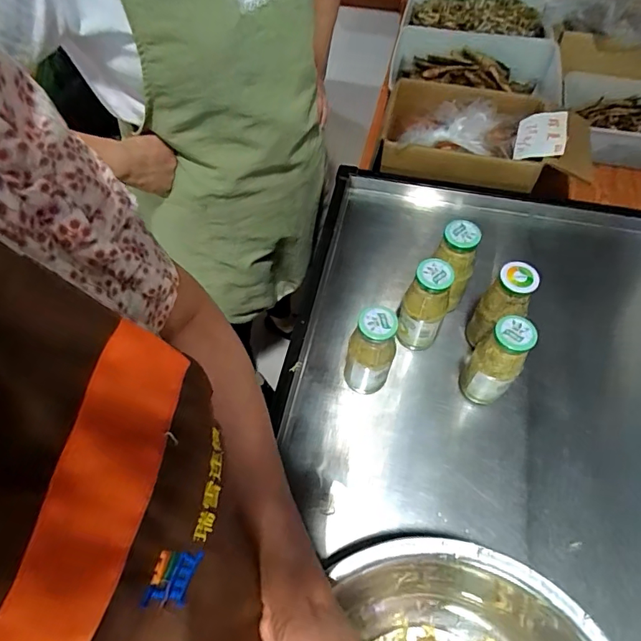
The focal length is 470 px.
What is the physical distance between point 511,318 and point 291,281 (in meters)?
0.575

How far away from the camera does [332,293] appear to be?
33.00 inches

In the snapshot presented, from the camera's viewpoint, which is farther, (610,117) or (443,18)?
(443,18)

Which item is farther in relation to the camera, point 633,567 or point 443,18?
point 443,18

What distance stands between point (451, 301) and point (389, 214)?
26.2cm

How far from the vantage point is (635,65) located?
1.055m

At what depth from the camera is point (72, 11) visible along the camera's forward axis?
0.487 metres

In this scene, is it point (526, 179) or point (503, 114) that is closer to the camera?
point (526, 179)

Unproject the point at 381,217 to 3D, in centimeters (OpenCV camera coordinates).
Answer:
(12.0, -20.1, 92.3)

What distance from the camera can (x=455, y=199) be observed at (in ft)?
2.877

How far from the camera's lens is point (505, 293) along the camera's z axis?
0.621 meters

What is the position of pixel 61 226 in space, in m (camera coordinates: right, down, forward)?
(-0.117, -0.042, 0.216)

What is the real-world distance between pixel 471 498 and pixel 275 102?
60.6 cm

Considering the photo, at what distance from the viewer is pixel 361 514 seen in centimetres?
62.8

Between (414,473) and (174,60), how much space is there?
61.2cm

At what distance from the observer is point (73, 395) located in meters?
0.173

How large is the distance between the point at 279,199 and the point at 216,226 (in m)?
0.111

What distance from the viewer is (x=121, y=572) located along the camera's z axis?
175mm

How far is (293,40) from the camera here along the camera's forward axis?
2.080 ft

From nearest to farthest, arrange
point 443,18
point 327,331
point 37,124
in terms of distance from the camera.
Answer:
point 37,124 < point 327,331 < point 443,18

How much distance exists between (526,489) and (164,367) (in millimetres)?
595

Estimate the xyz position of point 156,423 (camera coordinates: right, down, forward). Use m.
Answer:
(-0.068, 0.043, 0.197)

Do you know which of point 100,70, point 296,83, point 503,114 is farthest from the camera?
point 503,114
